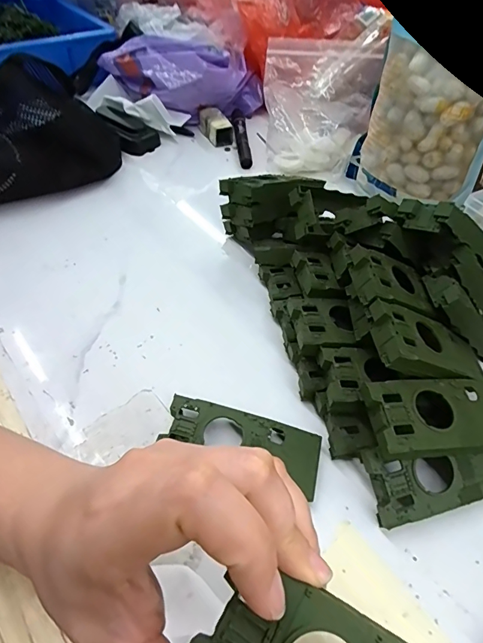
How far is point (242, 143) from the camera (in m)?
0.562
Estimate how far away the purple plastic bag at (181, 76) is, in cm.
57.8
